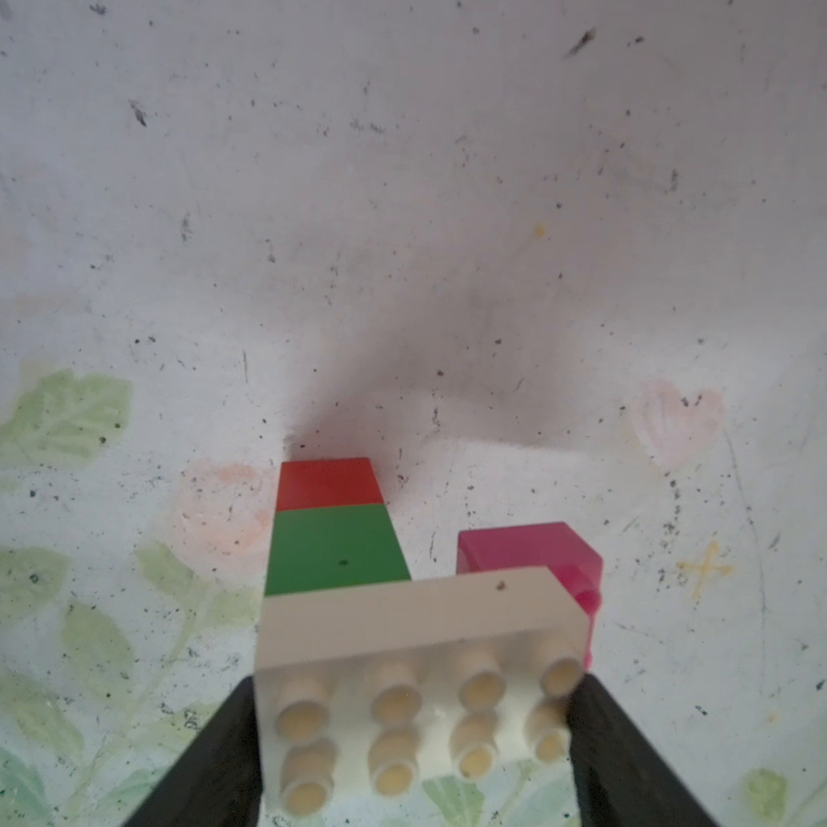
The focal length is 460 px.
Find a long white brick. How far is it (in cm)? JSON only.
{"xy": [415, 621], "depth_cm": 8.8}
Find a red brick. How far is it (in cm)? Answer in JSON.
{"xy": [331, 484], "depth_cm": 15.5}
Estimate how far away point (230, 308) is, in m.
0.156
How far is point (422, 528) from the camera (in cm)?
18.4
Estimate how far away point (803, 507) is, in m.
0.194
